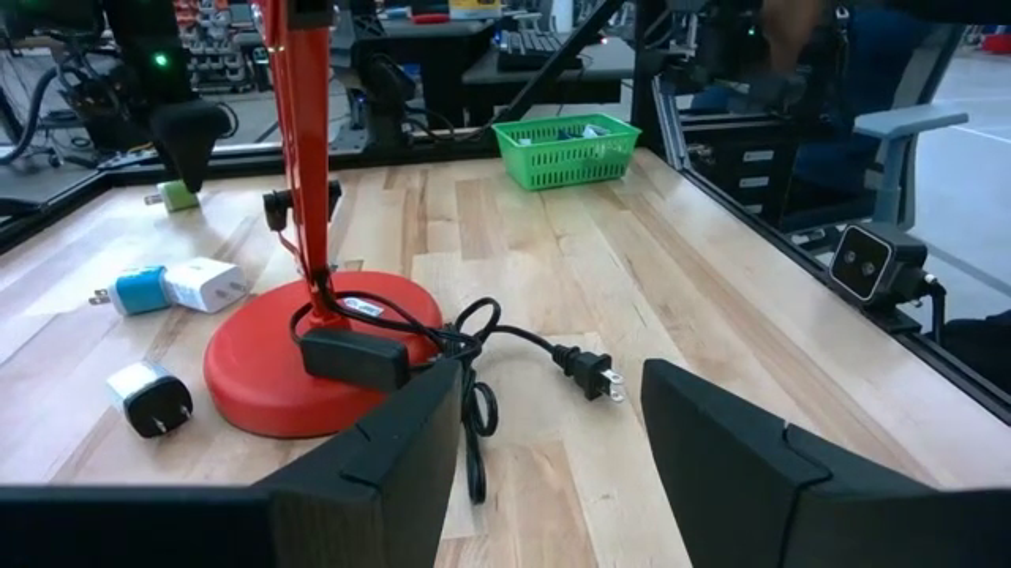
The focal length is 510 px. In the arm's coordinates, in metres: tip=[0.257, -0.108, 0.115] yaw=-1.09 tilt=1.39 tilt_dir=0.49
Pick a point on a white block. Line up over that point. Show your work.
White block: pixel (207, 284)
Where the gripper would land: below the image
Gap right in the image ≈ -0.241 m
Gap up in the image ≈ 0.242 m
Image right, in the arm's axes = (cos(yaw), sin(yaw)) = (cos(-1.09), sin(-1.09)) = (0.462, -0.887)
Image up, in the arm's axes = (-sin(yaw), cos(yaw)) = (0.887, 0.462)
Move = gap right × image right + gap up × image up = -0.241 × (0.462, -0.887) + 0.242 × (0.887, 0.462) = (0.103, 0.326) m
New position = tip + move = (0.257, -0.108) + (0.103, 0.326) = (0.360, 0.218) m
Length of the move = √(0.103² + 0.326²) = 0.342 m
Lined up before the move (within 0.02 m)? 0.342 ≥ 0.02, so no
